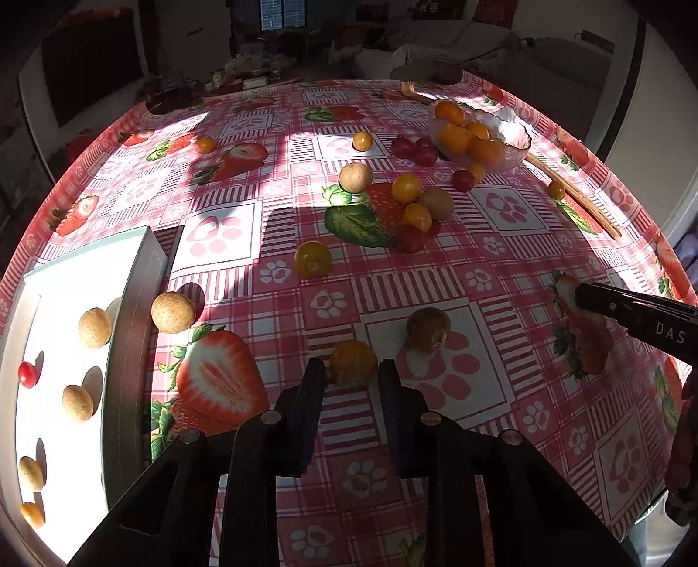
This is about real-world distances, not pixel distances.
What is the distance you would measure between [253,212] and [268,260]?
0.182ft

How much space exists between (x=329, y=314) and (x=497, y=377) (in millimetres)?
99

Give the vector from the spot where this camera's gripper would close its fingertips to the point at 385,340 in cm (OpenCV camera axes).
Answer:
(1.8, -1.3, 0.7)

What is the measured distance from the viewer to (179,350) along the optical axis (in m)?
0.129

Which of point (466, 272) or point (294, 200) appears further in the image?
point (294, 200)

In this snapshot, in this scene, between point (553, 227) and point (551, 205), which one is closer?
point (553, 227)

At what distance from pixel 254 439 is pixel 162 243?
189 mm

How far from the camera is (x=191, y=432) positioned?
0.206 feet

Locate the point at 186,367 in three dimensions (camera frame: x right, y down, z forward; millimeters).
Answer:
(-90, 38, 124)

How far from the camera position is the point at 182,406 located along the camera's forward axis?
4.41 inches

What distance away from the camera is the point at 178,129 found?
335 millimetres

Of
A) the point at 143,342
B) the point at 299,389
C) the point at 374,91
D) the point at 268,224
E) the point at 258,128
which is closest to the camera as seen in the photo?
the point at 299,389

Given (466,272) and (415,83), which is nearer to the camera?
(466,272)

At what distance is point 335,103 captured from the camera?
352 millimetres

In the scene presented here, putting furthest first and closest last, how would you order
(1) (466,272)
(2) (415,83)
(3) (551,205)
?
(2) (415,83)
(3) (551,205)
(1) (466,272)

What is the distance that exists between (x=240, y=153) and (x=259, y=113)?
0.154 meters

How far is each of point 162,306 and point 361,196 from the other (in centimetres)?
16.3

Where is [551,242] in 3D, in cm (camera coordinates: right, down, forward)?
(17.8, -5.0, 18.8)

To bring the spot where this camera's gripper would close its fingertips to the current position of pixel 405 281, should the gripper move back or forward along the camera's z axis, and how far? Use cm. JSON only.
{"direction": "forward", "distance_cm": 2.8}

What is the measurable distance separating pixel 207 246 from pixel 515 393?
219mm

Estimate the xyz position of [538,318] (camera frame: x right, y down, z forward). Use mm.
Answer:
(123, 13, 146)

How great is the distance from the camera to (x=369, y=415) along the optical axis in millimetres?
116

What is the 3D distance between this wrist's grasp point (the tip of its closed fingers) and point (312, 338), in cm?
2.5

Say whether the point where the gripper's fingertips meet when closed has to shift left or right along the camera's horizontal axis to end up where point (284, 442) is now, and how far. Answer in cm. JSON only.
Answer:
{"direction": "left", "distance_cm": 1.9}

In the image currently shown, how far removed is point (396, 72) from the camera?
3.236 ft

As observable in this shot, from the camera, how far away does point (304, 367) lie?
0.129 meters

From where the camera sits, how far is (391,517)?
0.292 ft
